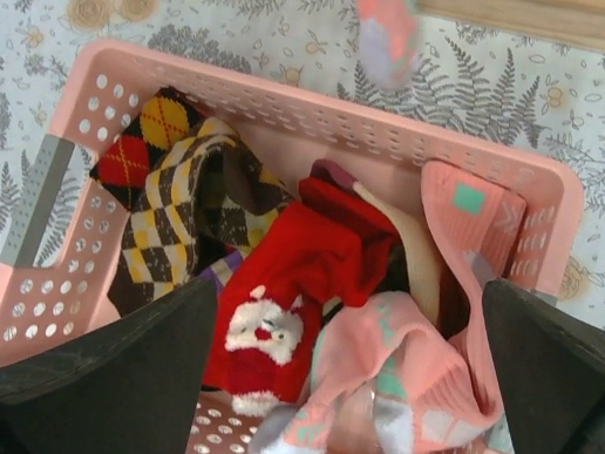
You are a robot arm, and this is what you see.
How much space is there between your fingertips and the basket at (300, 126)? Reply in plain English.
approx 199 millimeters
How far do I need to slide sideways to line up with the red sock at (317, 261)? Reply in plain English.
About 19 millimeters to the left, I think.
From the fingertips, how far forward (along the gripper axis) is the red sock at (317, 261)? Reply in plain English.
Still 93 millimeters.
